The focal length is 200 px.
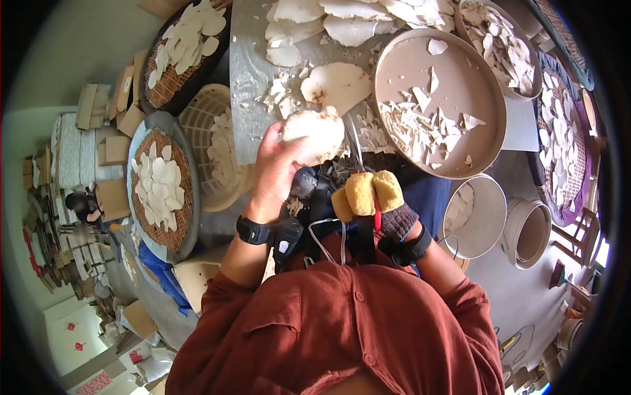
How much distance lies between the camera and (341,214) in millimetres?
362

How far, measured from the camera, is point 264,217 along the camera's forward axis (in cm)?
29.0

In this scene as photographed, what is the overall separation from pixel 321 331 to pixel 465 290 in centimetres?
24.1

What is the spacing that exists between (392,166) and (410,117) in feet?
0.918

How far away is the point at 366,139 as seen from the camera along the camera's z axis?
379 mm

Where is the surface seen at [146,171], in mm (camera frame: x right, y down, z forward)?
(-848, -120, 854)

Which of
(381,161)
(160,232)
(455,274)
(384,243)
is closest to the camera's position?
(455,274)

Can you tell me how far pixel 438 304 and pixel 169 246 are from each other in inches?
49.67

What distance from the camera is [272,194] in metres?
0.281

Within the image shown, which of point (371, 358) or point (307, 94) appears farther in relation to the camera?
point (307, 94)

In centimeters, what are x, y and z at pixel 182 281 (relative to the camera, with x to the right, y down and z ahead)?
(-66.4, 48.3, 89.6)

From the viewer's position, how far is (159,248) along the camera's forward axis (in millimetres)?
1030

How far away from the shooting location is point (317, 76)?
1.195 feet

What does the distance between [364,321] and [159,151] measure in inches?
45.26

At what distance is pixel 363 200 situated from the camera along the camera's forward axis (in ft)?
0.854

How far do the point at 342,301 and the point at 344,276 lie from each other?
4.1 centimetres

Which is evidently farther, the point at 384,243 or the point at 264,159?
the point at 384,243

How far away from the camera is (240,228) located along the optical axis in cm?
28.6

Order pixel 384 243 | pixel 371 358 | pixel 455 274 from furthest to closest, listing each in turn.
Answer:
1. pixel 384 243
2. pixel 455 274
3. pixel 371 358

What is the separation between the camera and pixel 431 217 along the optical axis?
0.357 meters

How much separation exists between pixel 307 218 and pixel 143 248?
169.0cm

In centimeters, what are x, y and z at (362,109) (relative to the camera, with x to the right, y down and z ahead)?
(11.8, -16.6, 36.7)

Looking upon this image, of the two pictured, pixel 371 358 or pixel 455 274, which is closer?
pixel 371 358
